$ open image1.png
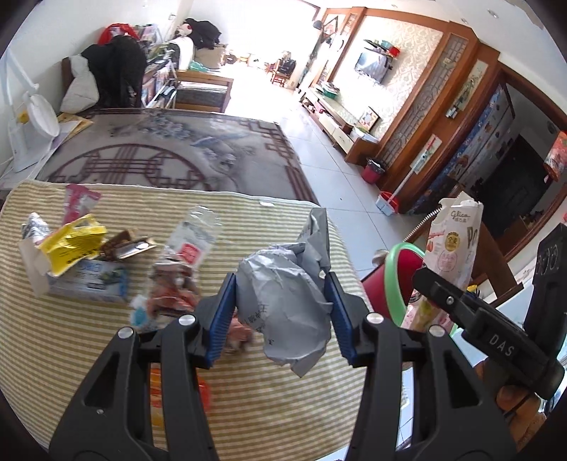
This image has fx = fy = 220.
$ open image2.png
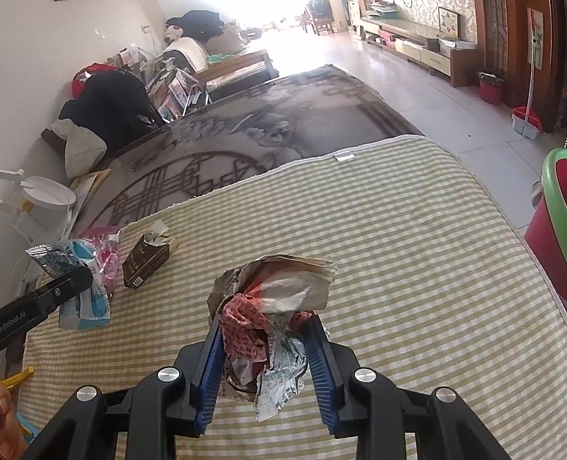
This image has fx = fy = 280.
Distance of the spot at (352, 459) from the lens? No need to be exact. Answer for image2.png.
15 cm
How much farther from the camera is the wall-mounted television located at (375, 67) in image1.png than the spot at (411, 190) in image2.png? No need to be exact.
200 cm
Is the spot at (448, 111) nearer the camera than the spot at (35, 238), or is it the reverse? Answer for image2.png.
the spot at (35, 238)
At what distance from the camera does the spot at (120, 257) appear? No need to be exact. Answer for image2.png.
36 cm
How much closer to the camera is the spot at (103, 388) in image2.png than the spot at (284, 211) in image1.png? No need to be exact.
20 cm
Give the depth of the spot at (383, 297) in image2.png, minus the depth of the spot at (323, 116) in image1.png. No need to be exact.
-272 cm
